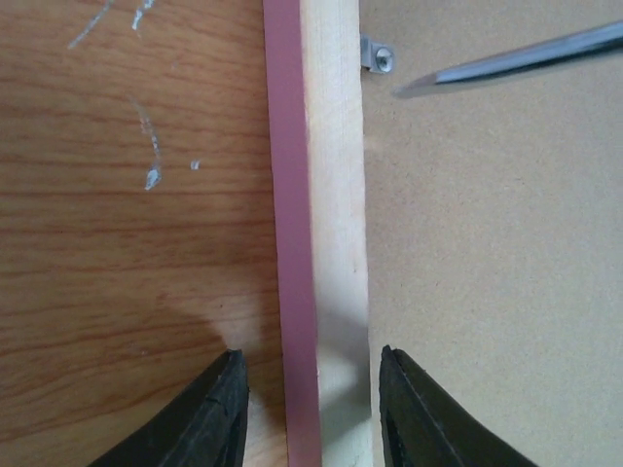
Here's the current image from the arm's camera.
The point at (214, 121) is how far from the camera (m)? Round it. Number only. 0.09
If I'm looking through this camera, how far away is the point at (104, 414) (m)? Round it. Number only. 0.08
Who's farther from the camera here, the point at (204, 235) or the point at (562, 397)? point at (562, 397)
